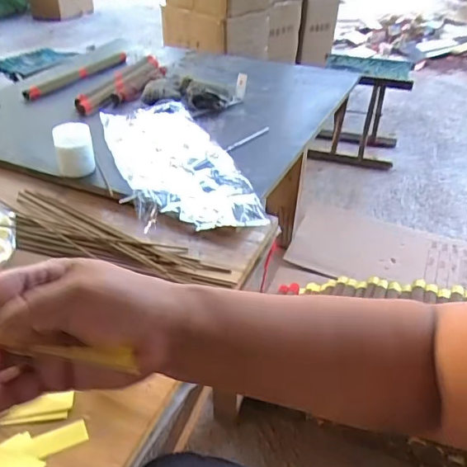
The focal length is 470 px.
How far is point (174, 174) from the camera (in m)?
0.731
